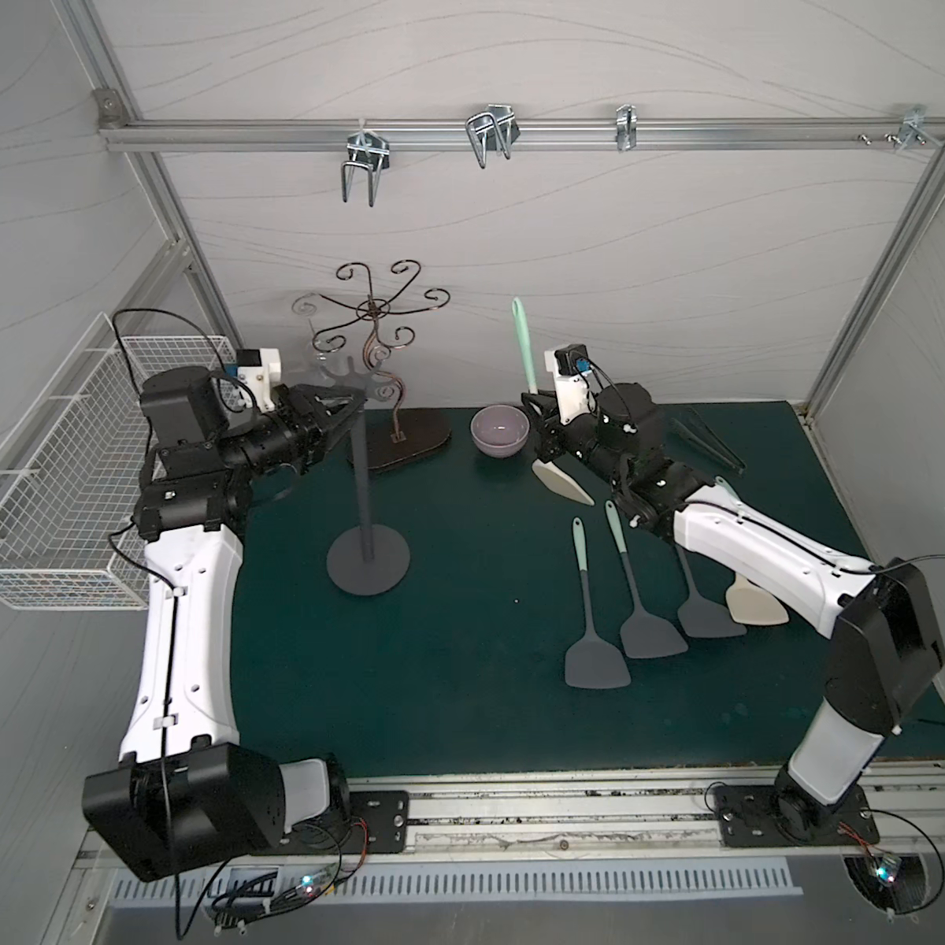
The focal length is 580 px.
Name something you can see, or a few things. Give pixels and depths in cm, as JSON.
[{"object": "metal kitchen tongs", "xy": [739, 465], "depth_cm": 114.3}, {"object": "clear wine glass", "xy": [305, 305], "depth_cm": 93.7}]
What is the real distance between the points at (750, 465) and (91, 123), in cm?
118.1
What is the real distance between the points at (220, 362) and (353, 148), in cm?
39.1
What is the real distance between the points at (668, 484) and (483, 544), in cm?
47.6
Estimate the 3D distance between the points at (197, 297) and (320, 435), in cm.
59.5
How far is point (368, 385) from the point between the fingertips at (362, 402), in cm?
2.3
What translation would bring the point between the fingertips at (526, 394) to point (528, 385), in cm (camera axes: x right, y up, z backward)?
0.3, 1.0, 2.2
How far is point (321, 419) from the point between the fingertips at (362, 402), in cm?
8.1
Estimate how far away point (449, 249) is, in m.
0.97
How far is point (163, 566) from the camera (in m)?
0.46
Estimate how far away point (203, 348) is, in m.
0.59
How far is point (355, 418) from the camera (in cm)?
69.0
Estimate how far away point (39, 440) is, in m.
0.64
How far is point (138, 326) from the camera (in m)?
0.81
